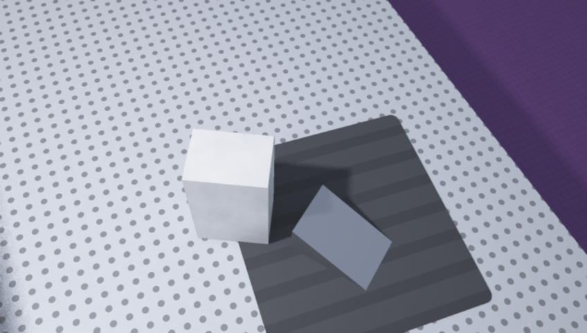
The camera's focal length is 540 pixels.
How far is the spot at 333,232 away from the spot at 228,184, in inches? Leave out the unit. 7
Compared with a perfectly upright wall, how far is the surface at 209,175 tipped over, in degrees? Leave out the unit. 90
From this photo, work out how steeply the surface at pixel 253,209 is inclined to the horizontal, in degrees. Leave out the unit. 90
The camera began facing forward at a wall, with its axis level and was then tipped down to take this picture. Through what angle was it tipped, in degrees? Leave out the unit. 59
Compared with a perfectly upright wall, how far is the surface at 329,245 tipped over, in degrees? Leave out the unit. 66
